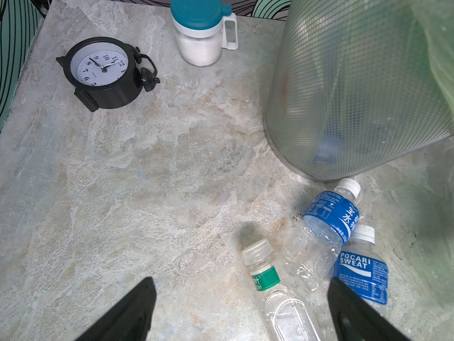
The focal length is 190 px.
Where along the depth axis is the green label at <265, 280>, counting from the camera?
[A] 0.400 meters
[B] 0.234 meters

B

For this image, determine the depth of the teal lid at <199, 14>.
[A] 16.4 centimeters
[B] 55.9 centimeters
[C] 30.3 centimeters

C

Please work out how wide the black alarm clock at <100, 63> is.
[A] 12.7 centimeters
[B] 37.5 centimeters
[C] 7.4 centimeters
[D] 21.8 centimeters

A

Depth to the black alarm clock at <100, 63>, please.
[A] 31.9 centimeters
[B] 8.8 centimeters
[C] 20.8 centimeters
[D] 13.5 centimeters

A

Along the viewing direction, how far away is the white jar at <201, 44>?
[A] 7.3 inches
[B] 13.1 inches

B

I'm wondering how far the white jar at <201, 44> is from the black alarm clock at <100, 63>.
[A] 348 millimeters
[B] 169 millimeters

B

